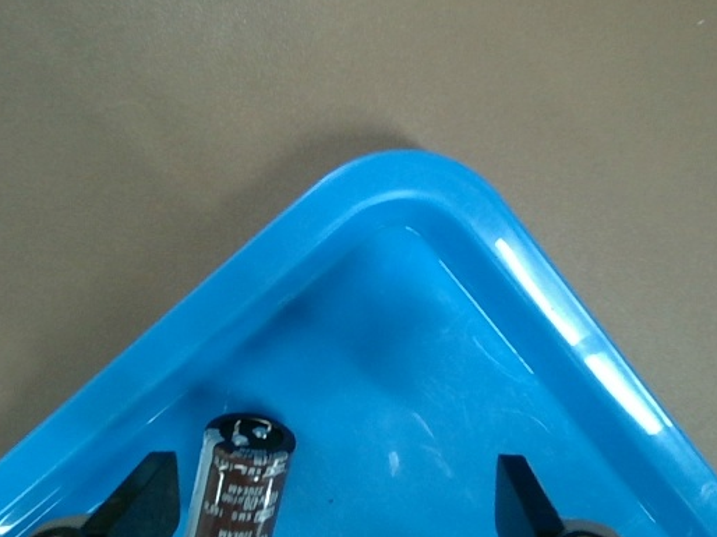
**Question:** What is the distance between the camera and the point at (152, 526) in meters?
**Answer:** 0.134

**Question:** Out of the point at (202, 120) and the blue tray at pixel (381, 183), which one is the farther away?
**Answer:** point at (202, 120)

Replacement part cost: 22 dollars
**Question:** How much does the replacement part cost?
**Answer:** 22 dollars

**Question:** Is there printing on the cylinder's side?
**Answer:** Yes, there is pale printing on its side.

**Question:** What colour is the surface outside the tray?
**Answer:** It is a brownish grey.

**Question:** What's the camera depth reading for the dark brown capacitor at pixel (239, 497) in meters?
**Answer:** 0.167

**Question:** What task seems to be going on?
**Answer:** Picking up or placing a small cylindrical part

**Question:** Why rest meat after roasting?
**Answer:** Resting helps the meat keep its juices when it is cut.

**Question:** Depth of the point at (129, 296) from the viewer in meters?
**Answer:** 0.185

